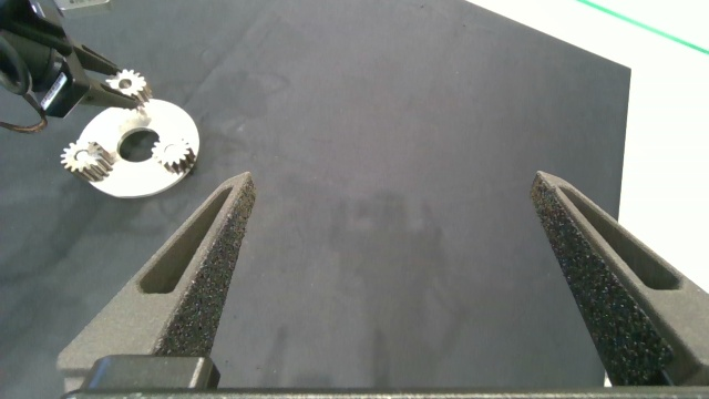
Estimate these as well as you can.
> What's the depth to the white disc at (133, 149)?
Approx. 17.7 inches
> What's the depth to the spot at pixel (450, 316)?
Approx. 16.5 inches
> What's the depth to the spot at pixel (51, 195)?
Approx. 16.4 inches
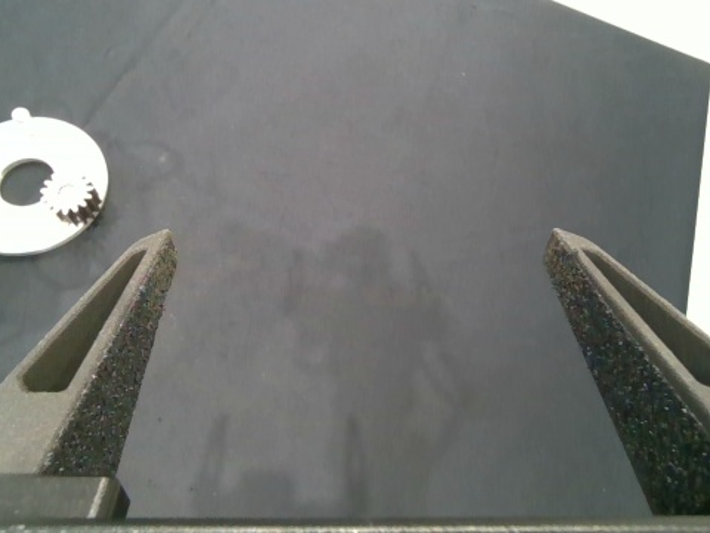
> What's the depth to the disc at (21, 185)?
Approx. 16.4 inches
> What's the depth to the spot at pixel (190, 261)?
Approx. 16.5 inches
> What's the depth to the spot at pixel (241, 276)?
Approx. 16.7 inches
